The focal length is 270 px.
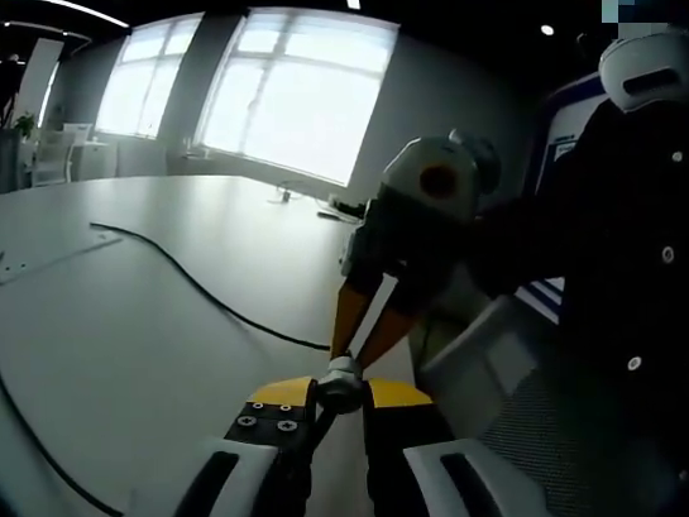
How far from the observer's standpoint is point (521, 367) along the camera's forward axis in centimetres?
22.8

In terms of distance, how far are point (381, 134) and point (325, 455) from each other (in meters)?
2.385

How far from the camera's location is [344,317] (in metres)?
0.162

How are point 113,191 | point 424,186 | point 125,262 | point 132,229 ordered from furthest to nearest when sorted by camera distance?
point 113,191
point 132,229
point 125,262
point 424,186

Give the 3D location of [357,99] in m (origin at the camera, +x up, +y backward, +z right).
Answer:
(1.481, -2.180, 0.125)

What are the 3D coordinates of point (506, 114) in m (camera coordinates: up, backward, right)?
(1.366, -1.938, 1.548)

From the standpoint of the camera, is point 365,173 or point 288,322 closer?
point 288,322

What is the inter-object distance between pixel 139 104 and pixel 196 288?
12.505 feet

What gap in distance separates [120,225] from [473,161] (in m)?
0.660

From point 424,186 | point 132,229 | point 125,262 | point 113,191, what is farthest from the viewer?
point 113,191

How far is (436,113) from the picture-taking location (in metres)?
2.055

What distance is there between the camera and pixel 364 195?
232.1 cm

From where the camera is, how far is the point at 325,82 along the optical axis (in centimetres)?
217.1

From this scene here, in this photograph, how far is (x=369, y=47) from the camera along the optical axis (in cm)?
202.6

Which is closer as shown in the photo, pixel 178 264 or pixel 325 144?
pixel 178 264

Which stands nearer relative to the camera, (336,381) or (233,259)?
(336,381)

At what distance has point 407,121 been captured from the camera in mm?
2116

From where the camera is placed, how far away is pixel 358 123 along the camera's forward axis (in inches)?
88.10

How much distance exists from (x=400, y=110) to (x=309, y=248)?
1961 millimetres

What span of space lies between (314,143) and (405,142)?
2.741 feet

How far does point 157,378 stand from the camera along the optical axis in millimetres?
194

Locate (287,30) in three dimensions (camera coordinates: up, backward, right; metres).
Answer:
(2.443, -2.053, -0.589)

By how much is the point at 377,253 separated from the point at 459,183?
77 mm
